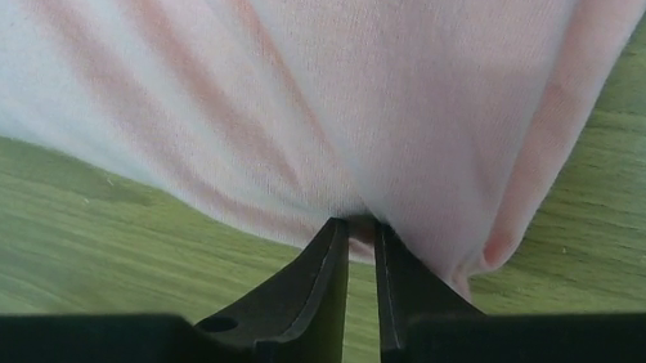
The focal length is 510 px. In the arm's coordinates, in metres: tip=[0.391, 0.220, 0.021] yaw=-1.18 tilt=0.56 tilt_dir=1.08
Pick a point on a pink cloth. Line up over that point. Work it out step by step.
Pink cloth: pixel (288, 39)
Spot straight below the gripper: (361, 227)
Error right in the image ≈ -0.017 m
Error up in the image ≈ 0.054 m
Image right, in the arm's axes = (cos(yaw), sin(yaw)) = (cos(-1.18), sin(-1.18)) = (0.381, -0.925)
Image up, in the arm's axes = (-sin(yaw), cos(yaw)) = (0.925, 0.381)
Move = error right × image right + error up × image up = -0.017 × (0.381, -0.925) + 0.054 × (0.925, 0.381) = (0.043, 0.036) m
Target = tip + move = (0.391, 0.220) + (0.043, 0.036) = (0.434, 0.256) m
Distance to move = √(0.043² + 0.036²) = 0.056 m
Lined up already (within 0.02 m)? 0.056 ≥ 0.02, so no
